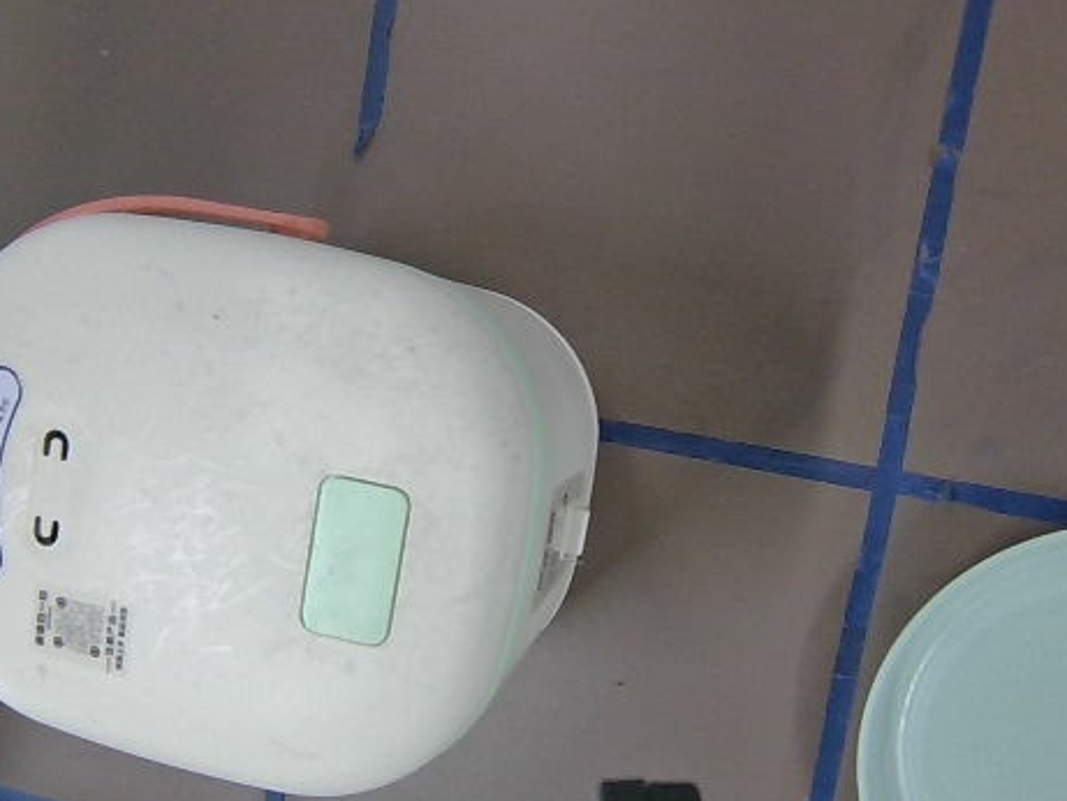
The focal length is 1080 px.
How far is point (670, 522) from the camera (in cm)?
46.7
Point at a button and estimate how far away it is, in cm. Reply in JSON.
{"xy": [355, 561], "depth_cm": 29.7}
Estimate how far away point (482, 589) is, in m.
0.302
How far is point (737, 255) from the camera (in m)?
0.450
